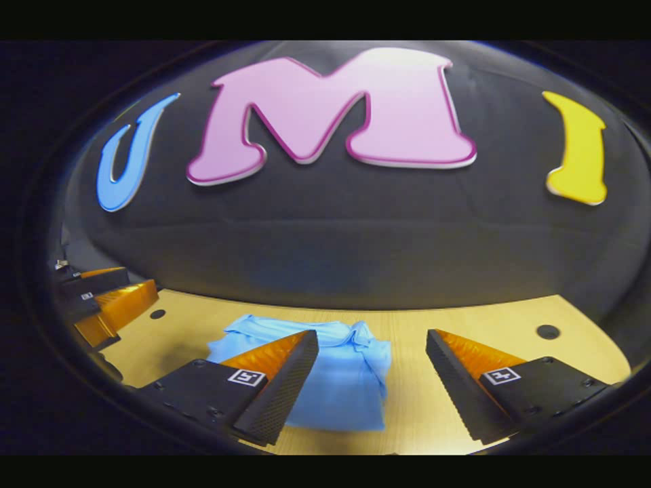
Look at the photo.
How far away from the viewer does pixel x=545, y=287 sit?
A: 626 mm B: 310 mm
B
Quick one: how much further out is the pale wooden table at pixel x=477, y=325 than pixel x=240, y=107?
A: 51 mm B: 137 mm C: 83 mm D: 225 mm
C
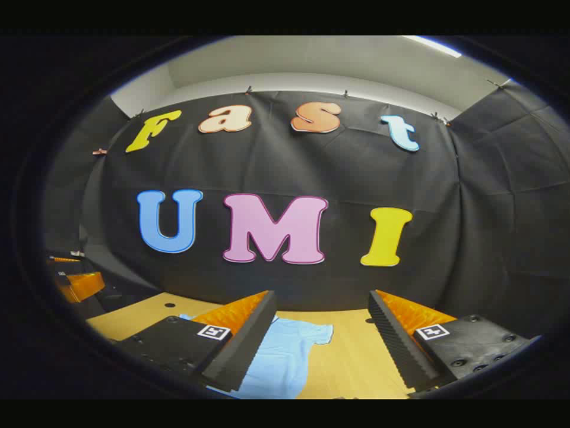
How far away from the viewer does the shirt at pixel x=285, y=356 sit?
A: 243 mm B: 816 mm C: 445 mm D: 1496 mm
C
Quick one: how much further out is pixel x=262, y=94 than the table at pixel x=351, y=356?
A: 687 mm B: 338 mm C: 166 mm D: 1398 mm
B
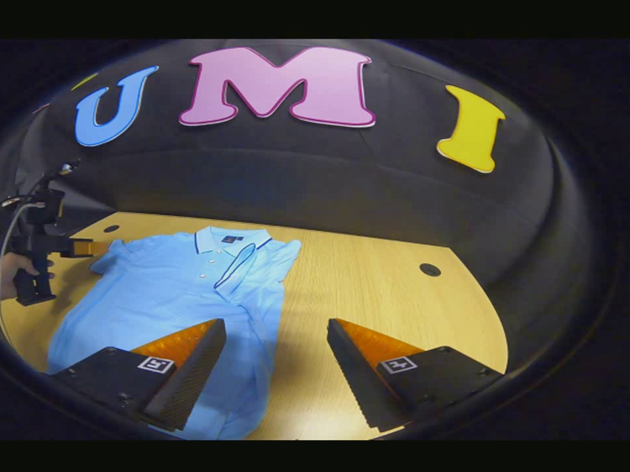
How far away from the viewer does pixel x=216, y=118 sit?
A: 344 mm B: 721 mm
A
Quick one: how much further out is pixel x=322, y=192 than the shirt at pixel x=170, y=295?
A: 95 mm B: 141 mm C: 64 mm D: 210 mm
D
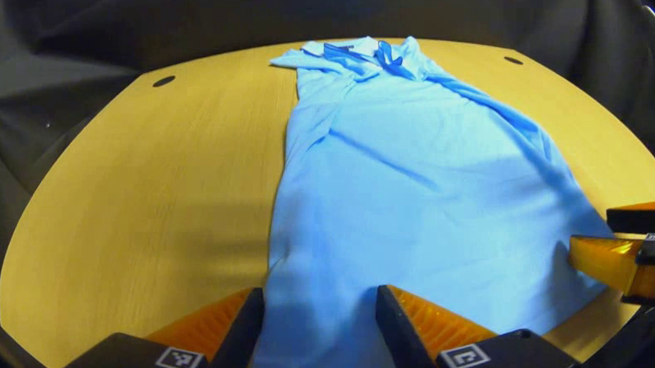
How far away from the viewer does the wooden table at pixel x=146, y=205 sit?
A: 355 mm B: 212 mm
B
Quick one: how much further out is pixel x=343, y=119 than the light blue shirt at pixel x=402, y=205?
A: 51 mm B: 86 mm
B
